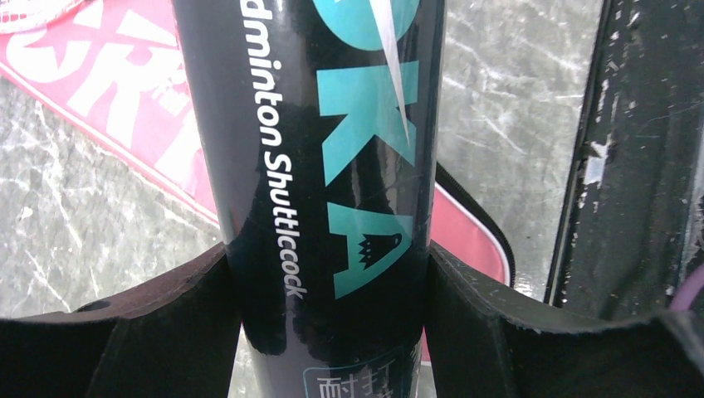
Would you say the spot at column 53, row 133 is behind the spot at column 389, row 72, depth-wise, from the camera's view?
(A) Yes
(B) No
(A)

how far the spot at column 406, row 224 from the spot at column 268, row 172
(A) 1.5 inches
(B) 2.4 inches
(A)

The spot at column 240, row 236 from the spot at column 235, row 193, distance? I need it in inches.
0.5 inches

